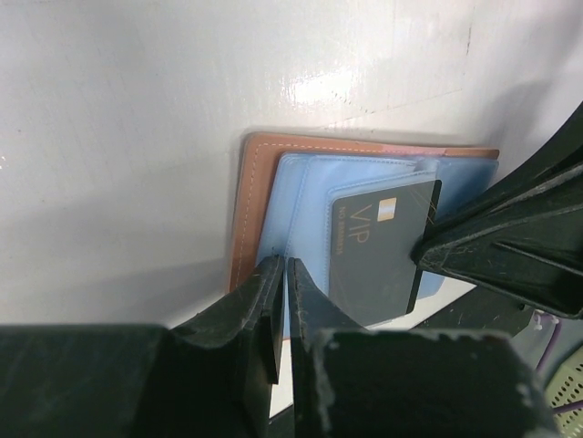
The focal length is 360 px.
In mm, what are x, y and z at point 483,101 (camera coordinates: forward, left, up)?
(188, -100, 64)

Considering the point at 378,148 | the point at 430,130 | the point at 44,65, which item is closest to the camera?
the point at 44,65

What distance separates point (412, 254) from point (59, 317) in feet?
0.506

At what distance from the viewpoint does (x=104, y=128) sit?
0.328 feet

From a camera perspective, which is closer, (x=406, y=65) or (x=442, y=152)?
(x=406, y=65)

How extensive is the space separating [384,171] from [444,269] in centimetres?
6.1

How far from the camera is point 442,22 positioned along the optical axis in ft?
0.490

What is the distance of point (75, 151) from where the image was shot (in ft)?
0.324

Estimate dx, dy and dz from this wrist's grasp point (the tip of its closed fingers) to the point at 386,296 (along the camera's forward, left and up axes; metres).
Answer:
(0.041, -0.053, -0.023)

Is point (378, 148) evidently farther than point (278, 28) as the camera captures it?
Yes

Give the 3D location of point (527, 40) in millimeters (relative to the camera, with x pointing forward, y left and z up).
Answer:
(186, -122, 96)

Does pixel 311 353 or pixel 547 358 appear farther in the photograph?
pixel 547 358

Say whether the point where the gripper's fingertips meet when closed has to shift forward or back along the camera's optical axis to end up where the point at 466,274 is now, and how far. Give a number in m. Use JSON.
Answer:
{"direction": "forward", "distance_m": 0.027}

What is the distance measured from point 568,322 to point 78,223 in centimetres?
65.4

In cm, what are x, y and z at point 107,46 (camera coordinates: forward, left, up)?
(9.2, 4.9, 4.6)

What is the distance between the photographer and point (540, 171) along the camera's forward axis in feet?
0.553

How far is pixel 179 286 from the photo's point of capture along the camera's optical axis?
0.137 metres

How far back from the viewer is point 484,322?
33.7cm

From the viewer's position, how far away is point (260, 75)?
4.63 inches

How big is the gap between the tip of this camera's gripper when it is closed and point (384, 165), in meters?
0.059

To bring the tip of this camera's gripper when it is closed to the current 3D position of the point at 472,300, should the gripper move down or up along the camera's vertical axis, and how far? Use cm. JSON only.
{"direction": "down", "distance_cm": 5.0}

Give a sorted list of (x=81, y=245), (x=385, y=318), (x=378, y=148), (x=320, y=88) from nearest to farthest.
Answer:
(x=81, y=245) < (x=320, y=88) < (x=378, y=148) < (x=385, y=318)

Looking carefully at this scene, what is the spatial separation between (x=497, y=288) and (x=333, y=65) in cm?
13.2

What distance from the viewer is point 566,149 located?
0.552 ft

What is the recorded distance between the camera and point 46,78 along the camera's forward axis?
0.290 feet

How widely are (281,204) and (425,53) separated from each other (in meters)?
0.091
